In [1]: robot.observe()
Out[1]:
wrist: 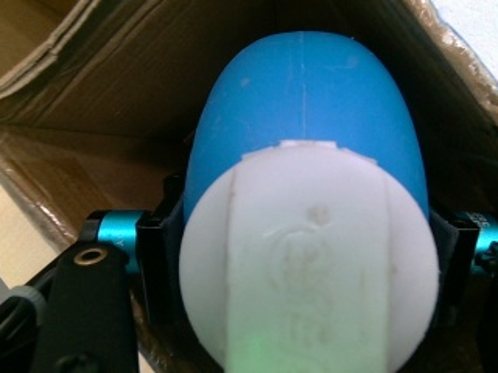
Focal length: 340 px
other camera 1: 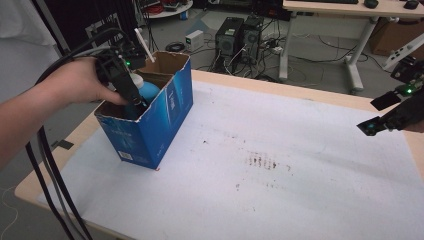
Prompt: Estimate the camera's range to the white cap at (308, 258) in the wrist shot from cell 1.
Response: Approximately 5.4 centimetres.

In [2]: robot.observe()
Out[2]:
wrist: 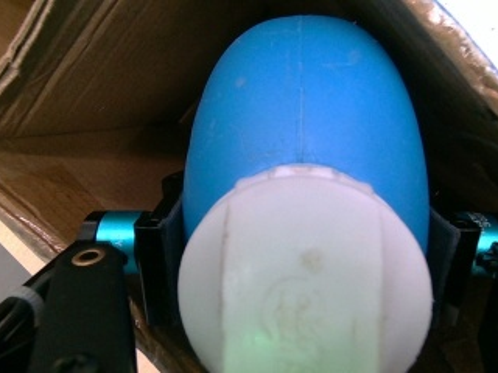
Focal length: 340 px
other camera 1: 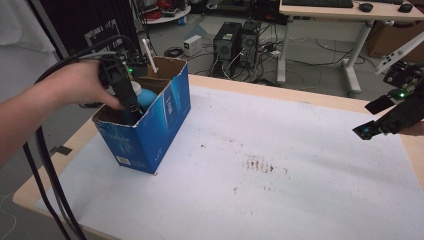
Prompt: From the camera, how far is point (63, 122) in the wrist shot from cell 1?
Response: Approximately 10.8 centimetres.

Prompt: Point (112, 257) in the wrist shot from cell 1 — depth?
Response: Approximately 7.1 centimetres.

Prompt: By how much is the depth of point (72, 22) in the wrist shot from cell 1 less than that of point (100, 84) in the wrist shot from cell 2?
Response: 3.5 centimetres.

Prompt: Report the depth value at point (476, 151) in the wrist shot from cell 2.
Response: Approximately 8.5 centimetres.

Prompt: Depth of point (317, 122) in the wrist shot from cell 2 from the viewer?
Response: Approximately 6.8 centimetres.

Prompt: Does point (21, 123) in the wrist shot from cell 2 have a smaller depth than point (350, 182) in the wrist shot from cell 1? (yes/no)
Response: No.

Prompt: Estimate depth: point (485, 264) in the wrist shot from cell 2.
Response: Approximately 7.6 centimetres.

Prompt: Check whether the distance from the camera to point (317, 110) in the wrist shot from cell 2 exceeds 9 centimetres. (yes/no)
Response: No.

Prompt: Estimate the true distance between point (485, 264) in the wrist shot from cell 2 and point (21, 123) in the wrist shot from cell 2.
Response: Approximately 12.4 centimetres.

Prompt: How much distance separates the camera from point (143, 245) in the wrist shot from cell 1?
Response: Approximately 7.7 centimetres.

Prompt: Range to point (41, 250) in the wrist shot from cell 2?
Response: Approximately 6.9 centimetres.

